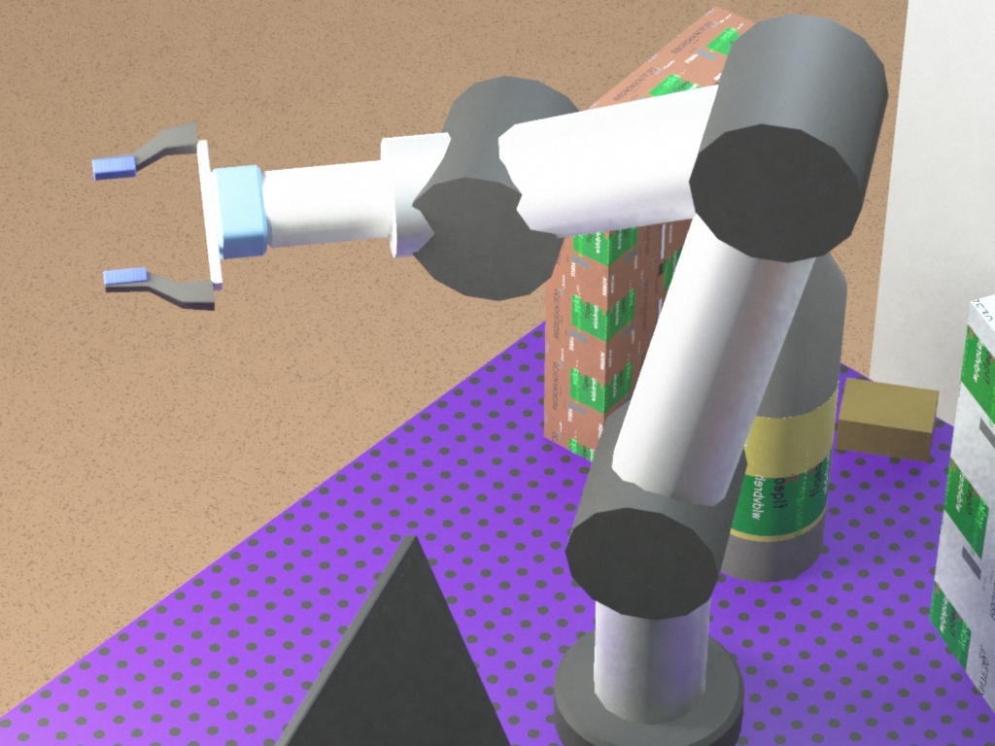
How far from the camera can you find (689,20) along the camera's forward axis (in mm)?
3985

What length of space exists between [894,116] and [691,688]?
187.3 centimetres

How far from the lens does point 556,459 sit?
91.17 inches

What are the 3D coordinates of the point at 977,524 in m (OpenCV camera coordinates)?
(0.310, 0.098, 2.081)

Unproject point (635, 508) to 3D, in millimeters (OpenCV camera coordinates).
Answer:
(83, 81, 1933)

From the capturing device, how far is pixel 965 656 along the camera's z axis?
2155 mm

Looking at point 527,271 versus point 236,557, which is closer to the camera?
point 527,271

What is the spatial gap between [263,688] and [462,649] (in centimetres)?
19.6

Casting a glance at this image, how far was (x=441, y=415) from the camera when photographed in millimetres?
2351

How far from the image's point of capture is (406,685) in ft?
6.42

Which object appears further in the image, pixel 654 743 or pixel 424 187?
pixel 654 743

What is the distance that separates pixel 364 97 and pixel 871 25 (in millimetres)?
638

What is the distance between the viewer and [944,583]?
2156 mm

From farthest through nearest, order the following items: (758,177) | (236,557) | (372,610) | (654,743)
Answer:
1. (236,557)
2. (654,743)
3. (372,610)
4. (758,177)

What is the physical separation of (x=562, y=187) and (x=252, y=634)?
464 millimetres

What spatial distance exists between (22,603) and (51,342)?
39.7 centimetres

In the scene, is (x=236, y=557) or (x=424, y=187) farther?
(x=236, y=557)

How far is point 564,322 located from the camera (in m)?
2.25

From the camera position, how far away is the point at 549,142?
189.6 cm

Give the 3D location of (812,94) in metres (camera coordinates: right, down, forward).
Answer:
(0.170, -0.150, 1.741)

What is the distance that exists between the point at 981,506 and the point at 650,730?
257mm

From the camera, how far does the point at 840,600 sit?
2.21 metres

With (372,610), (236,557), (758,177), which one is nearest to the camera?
(758,177)
